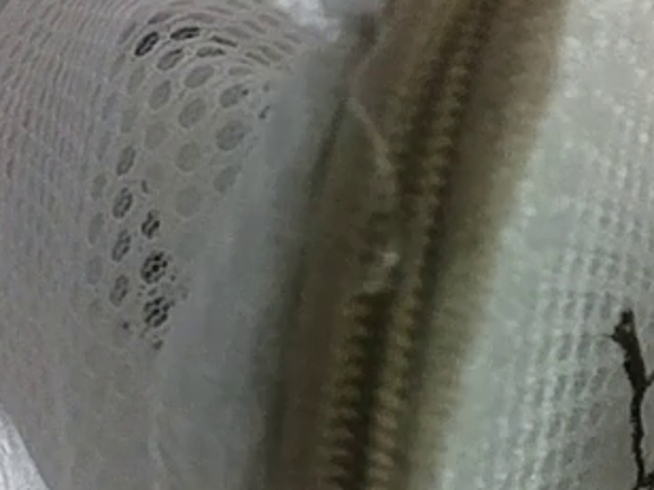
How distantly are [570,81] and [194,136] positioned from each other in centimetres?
4.6

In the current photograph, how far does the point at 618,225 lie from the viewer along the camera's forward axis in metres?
0.069

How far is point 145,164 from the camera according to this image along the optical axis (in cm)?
9.1

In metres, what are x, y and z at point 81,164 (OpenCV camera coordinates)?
(-0.035, -0.011, 0.099)

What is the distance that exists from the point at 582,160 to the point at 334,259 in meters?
0.024

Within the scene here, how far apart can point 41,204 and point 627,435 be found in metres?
0.087

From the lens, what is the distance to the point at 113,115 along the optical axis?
97mm

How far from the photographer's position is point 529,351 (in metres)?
0.062

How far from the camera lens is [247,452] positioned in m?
0.062

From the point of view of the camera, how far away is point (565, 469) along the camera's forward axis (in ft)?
0.229

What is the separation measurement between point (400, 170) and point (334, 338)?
0.58 inches

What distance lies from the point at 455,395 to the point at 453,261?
1.1 cm

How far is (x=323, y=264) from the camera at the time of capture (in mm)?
61

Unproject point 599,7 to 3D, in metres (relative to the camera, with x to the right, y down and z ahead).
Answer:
(0.024, -0.022, 0.060)

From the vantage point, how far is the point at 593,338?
0.069 meters

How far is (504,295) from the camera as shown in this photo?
0.059 m

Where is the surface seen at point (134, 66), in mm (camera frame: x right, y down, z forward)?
(-27, -25, 98)
